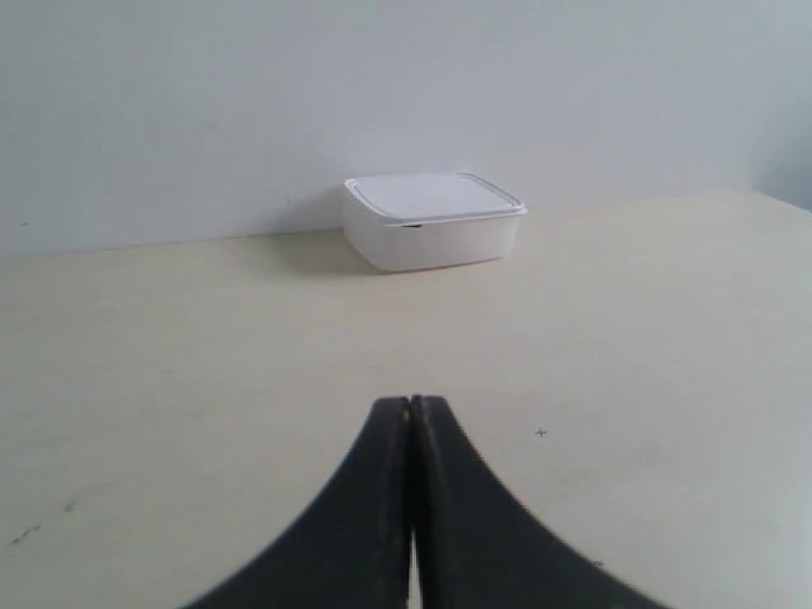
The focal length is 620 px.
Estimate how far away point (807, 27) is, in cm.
90.1
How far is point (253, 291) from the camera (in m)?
0.589
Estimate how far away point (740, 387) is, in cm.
51.9
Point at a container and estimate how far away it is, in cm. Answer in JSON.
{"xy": [421, 221], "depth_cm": 62.7}
